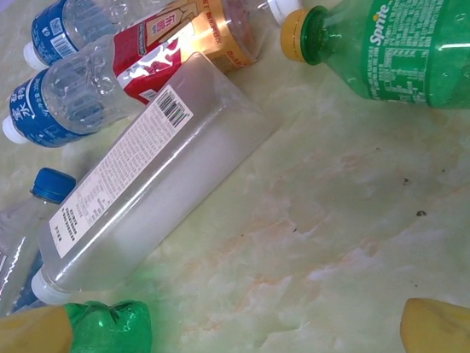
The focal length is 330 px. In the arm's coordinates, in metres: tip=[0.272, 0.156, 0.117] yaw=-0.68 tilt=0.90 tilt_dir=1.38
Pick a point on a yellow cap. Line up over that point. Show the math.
Yellow cap: pixel (291, 30)
Going straight down, the gripper lands at: (332, 309)
Error right in the picture ≈ 0.004 m
Error up in the picture ≈ 0.155 m
Picture right, in the arm's axes = (cos(yaw), sin(yaw)) = (cos(-0.68), sin(-0.68)) = (0.778, -0.629)
Picture up, in the arm's axes = (-sin(yaw), cos(yaw)) = (0.629, 0.778)
Move = error right × picture right + error up × picture up = 0.004 × (0.778, -0.629) + 0.155 × (0.629, 0.778) = (0.101, 0.118) m
New position = tip + move = (0.272, 0.156) + (0.101, 0.118) = (0.373, 0.274) m
Distance to move = √(0.101² + 0.118²) = 0.155 m
Lined up before the move (within 0.02 m)? 0.155 ≥ 0.02, so no
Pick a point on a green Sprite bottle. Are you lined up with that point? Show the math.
Green Sprite bottle: pixel (407, 43)
Going straight down, the gripper lands at: (332, 309)
Error right in the picture ≈ 0.059 m
Error up in the picture ≈ 0.107 m
Picture right, in the arm's axes = (cos(yaw), sin(yaw)) = (cos(-0.68), sin(-0.68)) = (0.778, -0.629)
Picture up, in the arm's axes = (-sin(yaw), cos(yaw)) = (0.629, 0.778)
Move = error right × picture right + error up × picture up = 0.059 × (0.778, -0.629) + 0.107 × (0.629, 0.778) = (0.113, 0.046) m
New position = tip + move = (0.272, 0.156) + (0.113, 0.046) = (0.385, 0.202) m
Distance to move = √(0.113² + 0.046²) = 0.122 m
Lined up (within 0.02 m)? 0.122 ≥ 0.02, so no
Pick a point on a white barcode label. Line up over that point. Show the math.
White barcode label: pixel (168, 114)
Going straight down, the gripper lands at: (332, 309)
Error right in the picture ≈ -0.065 m
Error up in the picture ≈ 0.109 m
Picture right, in the arm's axes = (cos(yaw), sin(yaw)) = (cos(-0.68), sin(-0.68)) = (0.778, -0.629)
Picture up, in the arm's axes = (-sin(yaw), cos(yaw)) = (0.629, 0.778)
Move = error right × picture right + error up × picture up = -0.065 × (0.778, -0.629) + 0.109 × (0.629, 0.778) = (0.018, 0.126) m
New position = tip + move = (0.272, 0.156) + (0.018, 0.126) = (0.290, 0.282) m
Distance to move = √(0.018² + 0.126²) = 0.127 m
Lined up before the move (within 0.02 m)? 0.127 ≥ 0.02, so no
